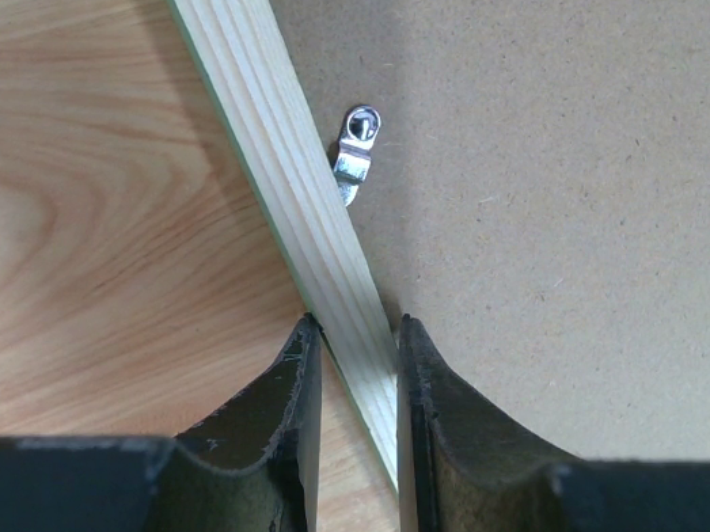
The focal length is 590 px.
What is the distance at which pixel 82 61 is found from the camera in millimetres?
113

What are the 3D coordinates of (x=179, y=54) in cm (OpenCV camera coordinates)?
(-3.5, -4.2, 11.8)

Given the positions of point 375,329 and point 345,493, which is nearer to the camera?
point 375,329

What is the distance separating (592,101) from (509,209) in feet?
0.112

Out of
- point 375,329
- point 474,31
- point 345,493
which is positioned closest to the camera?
point 474,31

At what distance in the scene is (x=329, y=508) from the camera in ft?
0.616

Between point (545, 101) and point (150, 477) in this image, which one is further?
point (545, 101)

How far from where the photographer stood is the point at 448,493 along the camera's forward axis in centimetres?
7.2

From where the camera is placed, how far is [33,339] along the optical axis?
0.132 metres

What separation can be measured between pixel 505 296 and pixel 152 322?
9.3 cm

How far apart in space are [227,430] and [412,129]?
0.271 ft

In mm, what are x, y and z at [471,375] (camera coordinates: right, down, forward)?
(34, 32, 172)

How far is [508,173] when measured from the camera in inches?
5.79

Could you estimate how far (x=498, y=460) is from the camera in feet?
0.219

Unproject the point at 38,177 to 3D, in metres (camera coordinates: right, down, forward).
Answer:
(-0.064, -0.018, 0.119)

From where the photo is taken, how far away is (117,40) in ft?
0.372

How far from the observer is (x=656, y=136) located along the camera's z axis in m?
0.158

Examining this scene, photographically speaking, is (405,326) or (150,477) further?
(405,326)

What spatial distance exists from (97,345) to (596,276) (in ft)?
0.449

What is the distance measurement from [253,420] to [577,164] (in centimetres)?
11.1

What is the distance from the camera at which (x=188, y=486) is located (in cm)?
4.0

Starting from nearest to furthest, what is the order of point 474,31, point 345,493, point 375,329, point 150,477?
point 150,477 → point 474,31 → point 375,329 → point 345,493

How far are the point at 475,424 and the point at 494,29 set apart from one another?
0.297ft
